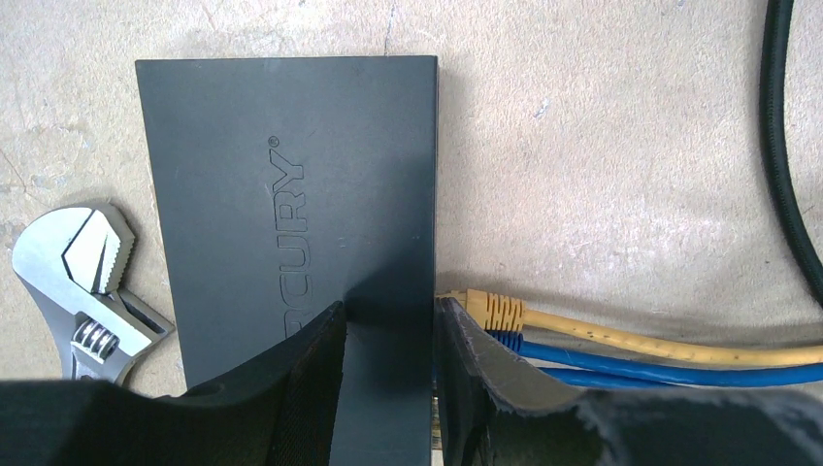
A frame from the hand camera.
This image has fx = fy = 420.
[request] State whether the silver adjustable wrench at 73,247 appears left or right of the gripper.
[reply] left
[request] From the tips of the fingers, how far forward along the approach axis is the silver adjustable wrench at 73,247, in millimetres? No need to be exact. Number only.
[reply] 28
